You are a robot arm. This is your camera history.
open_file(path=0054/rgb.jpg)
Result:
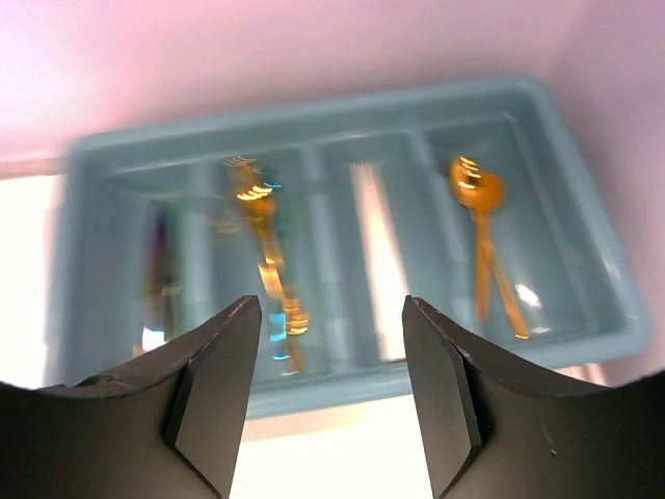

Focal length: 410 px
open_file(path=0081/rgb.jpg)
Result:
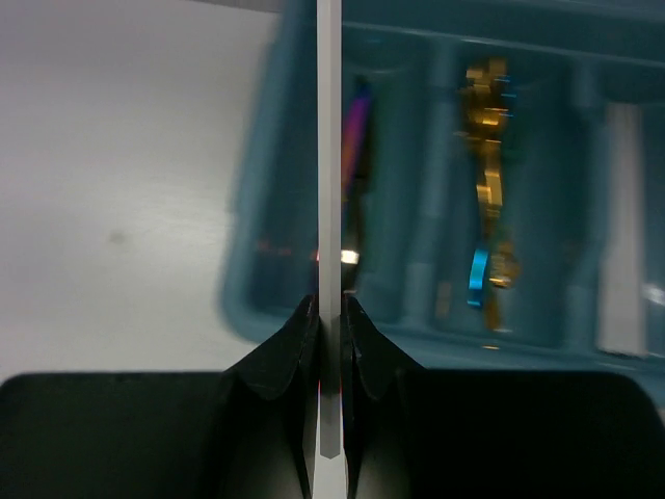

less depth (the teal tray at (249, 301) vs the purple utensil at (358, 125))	The teal tray.
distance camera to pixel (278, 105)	29 centimetres.
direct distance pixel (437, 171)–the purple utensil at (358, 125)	11 centimetres.
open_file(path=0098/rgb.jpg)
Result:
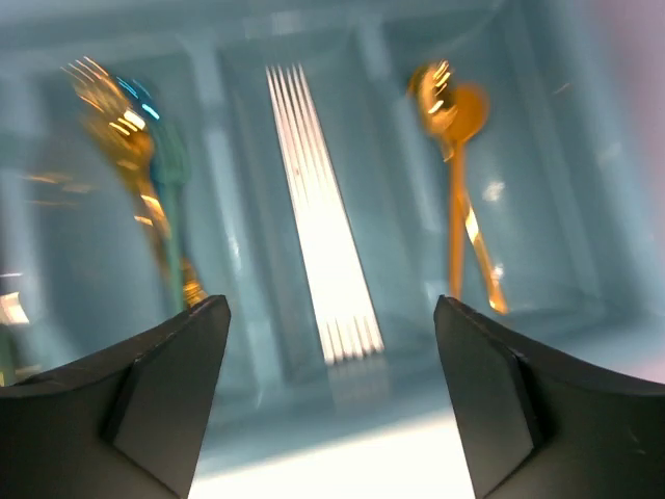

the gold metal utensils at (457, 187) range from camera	33 centimetres.
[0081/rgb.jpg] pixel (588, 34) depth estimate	32 centimetres.
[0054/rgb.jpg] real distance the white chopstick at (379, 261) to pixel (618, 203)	24 centimetres.
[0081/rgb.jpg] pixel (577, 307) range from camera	30 centimetres.
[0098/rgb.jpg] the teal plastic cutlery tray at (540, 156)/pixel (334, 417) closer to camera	Pixel (334, 417).
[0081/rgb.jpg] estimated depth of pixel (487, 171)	36 centimetres.
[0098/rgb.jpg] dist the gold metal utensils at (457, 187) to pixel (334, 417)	20 centimetres.
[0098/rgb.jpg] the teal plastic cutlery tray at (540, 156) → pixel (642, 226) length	8 centimetres.
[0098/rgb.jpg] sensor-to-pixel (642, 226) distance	25 centimetres.
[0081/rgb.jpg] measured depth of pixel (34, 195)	37 centimetres.
